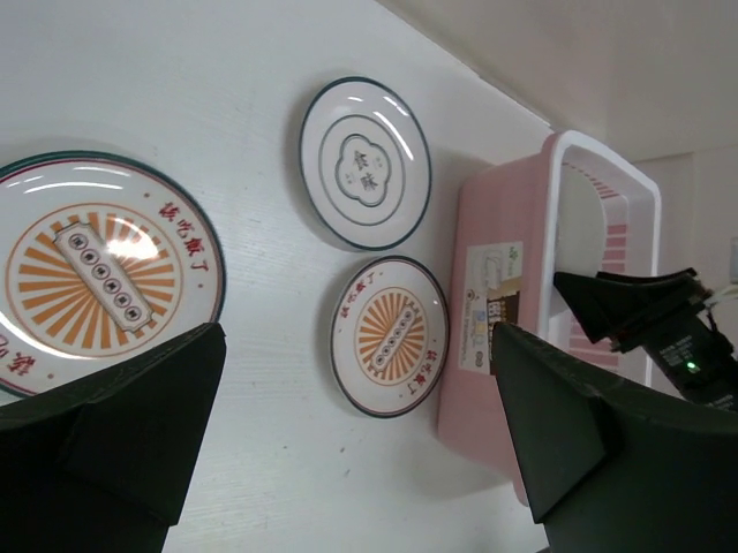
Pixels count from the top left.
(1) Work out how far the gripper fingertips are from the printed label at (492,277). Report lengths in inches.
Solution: 16 inches in a straight line.
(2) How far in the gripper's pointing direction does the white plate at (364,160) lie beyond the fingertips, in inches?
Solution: Looks like 13 inches.
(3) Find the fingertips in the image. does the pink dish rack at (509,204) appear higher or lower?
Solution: In the image, the pink dish rack at (509,204) appears higher than the fingertips.
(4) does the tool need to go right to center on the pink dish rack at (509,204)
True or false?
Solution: True.
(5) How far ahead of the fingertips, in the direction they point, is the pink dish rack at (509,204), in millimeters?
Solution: Around 311 millimeters to go.
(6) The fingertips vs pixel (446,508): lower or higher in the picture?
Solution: In the picture, the fingertips appear higher than pixel (446,508).
